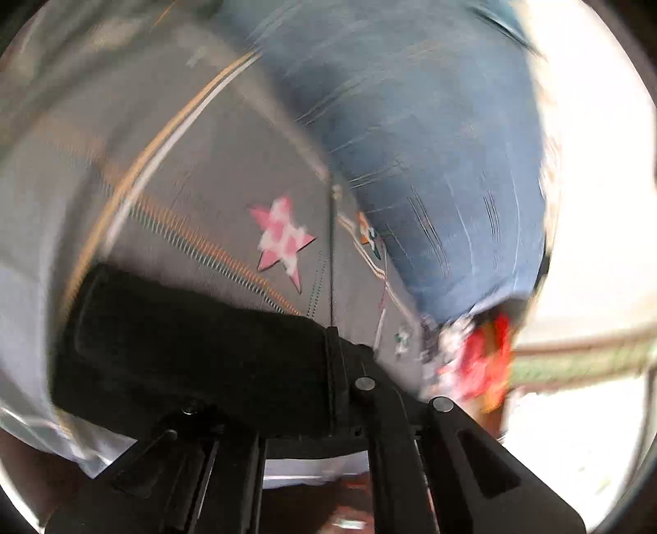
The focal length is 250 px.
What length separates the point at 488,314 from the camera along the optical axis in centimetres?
81.6

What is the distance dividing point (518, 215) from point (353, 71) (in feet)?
1.64

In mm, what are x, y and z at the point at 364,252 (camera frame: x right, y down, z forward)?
(85, -29, 442)

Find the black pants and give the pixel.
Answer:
(189,349)

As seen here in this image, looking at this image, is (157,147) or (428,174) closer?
(157,147)

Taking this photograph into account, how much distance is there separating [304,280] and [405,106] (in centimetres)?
30.9

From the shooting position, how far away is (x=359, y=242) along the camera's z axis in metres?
0.43

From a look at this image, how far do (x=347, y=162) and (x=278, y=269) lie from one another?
9.95 inches

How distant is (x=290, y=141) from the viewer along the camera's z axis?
312mm

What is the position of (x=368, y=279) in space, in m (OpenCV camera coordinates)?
(0.090, 0.019, 0.430)

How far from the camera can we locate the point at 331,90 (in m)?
0.31

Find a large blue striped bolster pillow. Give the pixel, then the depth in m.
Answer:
[431, 156], 0.381 m

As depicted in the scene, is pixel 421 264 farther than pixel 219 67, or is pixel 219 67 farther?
pixel 421 264

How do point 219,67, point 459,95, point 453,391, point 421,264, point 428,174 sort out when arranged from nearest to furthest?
1. point 219,67
2. point 459,95
3. point 428,174
4. point 421,264
5. point 453,391

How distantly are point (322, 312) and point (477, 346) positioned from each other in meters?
0.75

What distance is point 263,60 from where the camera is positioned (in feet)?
0.89

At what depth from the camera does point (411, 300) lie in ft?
2.12

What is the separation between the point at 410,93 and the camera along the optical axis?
30.0cm

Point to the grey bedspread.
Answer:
[197,205]

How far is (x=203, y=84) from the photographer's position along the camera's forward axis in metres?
0.20
